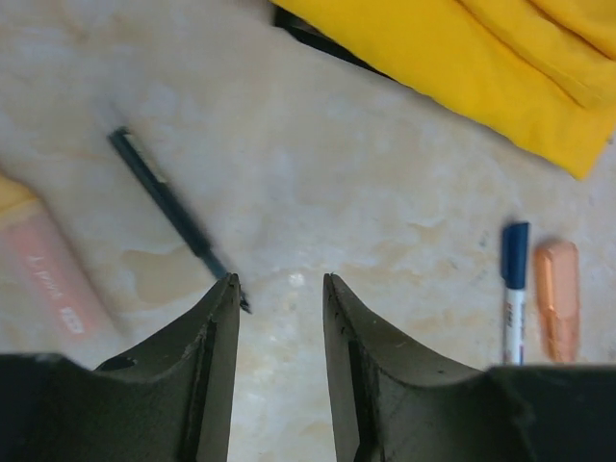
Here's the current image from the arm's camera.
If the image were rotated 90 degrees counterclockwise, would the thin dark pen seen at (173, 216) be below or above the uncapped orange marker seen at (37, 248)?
Above.

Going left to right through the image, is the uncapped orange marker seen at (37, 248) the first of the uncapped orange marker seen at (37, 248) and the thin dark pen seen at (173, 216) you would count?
Yes.

